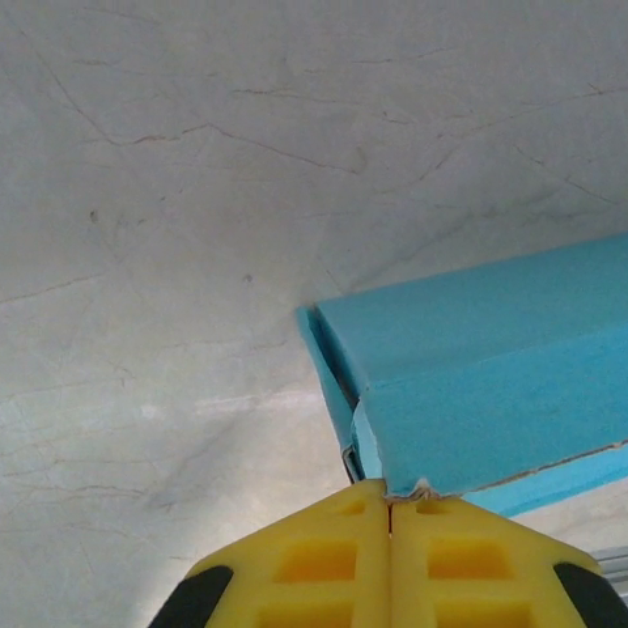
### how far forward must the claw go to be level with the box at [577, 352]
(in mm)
37

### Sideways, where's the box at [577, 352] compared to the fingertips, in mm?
right by 44

